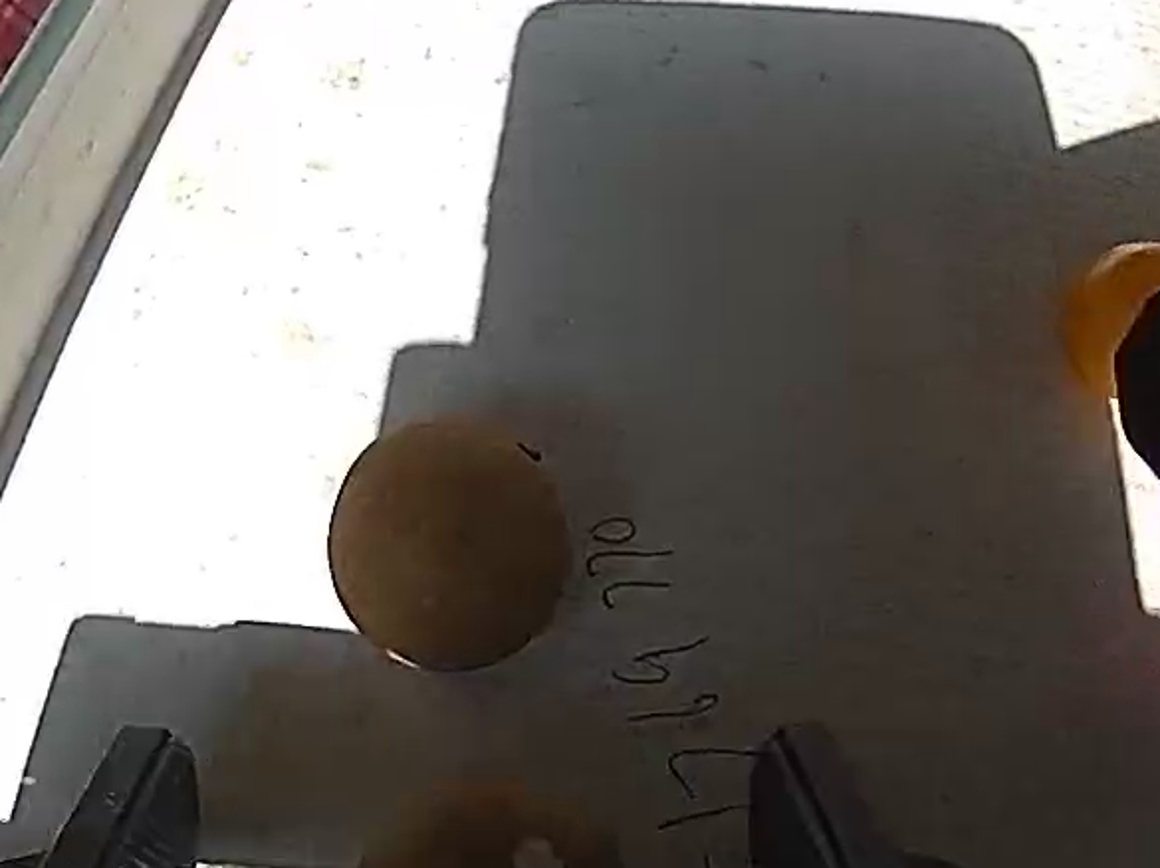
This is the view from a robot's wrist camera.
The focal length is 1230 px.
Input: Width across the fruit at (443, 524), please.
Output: 1.0 inches
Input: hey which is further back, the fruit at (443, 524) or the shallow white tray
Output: the shallow white tray
